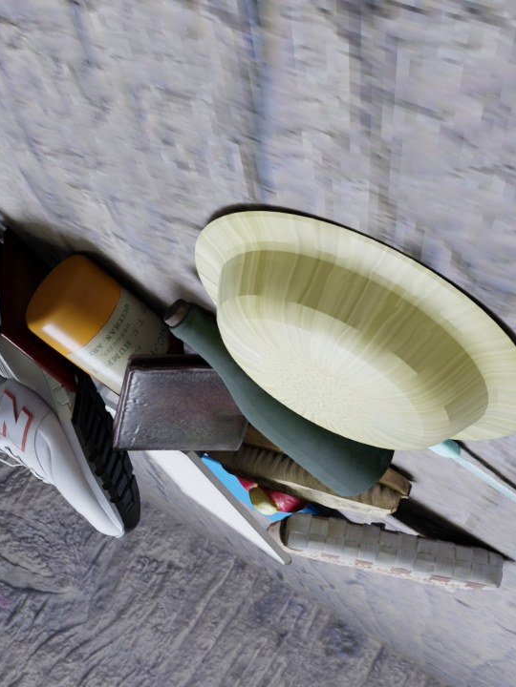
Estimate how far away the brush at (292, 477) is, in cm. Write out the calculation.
Edge pixels: (208, 452), (397, 508)
Real size across the view ~ 16.4 cm
Size in pixels = sqrt((397 - 208)**2 + (508 - 452)**2) = 197 px
Focal length ~ 880 px
Distance = focal length * real size / size in pixels = 880 * 16.4 / 197 = 73.3 cm
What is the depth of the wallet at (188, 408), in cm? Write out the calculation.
Edge pixels: (114, 421), (247, 422)
Real size across the view ~ 9.5 cm
Size in pixels = sqrt((247 - 114)**2 + (422 - 421)**2) = 133 px
Distance = focal length * real size / size in pixels = 880 * 9.5 / 133 = 62.9 cm
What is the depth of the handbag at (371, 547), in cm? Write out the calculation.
Edge pixels: (269, 527), (502, 577)
Real size across the view ~ 21.1 cm
Size in pixels = sqrt((502 - 269)**2 + (577 - 527)**2) = 238 px
Distance = focal length * real size / size in pixels = 880 * 21.1 / 238 = 78.0 cm
